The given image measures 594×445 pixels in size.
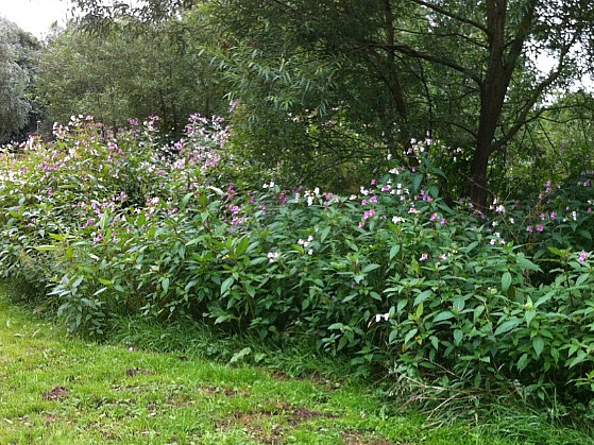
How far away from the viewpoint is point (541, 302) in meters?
2.48

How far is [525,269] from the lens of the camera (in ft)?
9.98

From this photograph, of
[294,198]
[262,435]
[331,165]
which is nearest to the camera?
[262,435]

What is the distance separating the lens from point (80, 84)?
14.1 metres

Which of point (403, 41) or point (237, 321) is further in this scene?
point (403, 41)

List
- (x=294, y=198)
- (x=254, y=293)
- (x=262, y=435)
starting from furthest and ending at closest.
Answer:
1. (x=294, y=198)
2. (x=254, y=293)
3. (x=262, y=435)

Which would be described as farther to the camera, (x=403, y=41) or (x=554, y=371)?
(x=403, y=41)

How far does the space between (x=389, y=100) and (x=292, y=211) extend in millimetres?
1527

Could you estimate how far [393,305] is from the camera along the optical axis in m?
3.00

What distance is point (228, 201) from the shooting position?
15.0ft

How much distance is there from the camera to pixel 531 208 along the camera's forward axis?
3.89m

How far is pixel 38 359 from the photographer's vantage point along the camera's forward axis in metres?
3.42

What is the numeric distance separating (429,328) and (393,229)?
2.01 ft

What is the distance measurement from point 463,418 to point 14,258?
390 centimetres

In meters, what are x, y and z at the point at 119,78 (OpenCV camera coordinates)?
(-3.74, -3.05, 12.17)

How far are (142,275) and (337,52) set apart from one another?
214 cm

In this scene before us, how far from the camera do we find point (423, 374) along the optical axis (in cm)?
277

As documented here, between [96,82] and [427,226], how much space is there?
11.9 metres

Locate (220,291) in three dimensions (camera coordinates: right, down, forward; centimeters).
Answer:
(-46, 42, 350)

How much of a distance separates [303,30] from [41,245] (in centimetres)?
256

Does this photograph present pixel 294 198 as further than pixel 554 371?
Yes

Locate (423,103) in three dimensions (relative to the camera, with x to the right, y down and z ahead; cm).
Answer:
(110, -103, 503)

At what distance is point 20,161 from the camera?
6.28 metres
